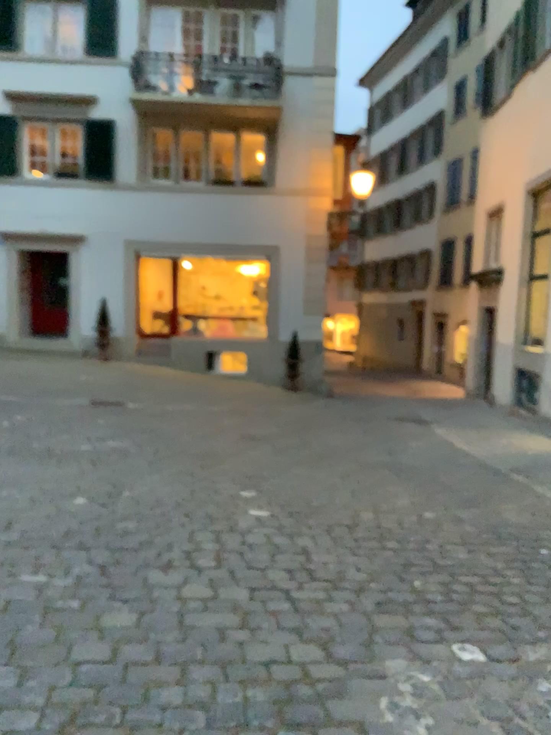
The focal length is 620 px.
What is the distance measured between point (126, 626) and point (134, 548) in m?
0.89

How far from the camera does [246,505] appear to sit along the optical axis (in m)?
4.43

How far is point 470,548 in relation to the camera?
3949 mm

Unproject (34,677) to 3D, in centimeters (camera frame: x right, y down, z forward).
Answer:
(-84, 111, 215)

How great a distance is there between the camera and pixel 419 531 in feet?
13.9

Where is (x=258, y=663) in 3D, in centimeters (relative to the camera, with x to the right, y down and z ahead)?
(-6, 115, 234)

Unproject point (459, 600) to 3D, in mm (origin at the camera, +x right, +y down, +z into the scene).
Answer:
(935, 1216, 3117)

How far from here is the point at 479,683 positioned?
2.38 meters

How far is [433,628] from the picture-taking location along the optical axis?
2768 mm

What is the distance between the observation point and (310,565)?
3.40m

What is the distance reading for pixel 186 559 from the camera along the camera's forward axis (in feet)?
10.9

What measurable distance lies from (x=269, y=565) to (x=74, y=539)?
3.61 feet

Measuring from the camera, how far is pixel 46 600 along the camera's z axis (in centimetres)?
270

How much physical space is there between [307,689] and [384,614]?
765 millimetres

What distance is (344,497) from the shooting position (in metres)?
4.88
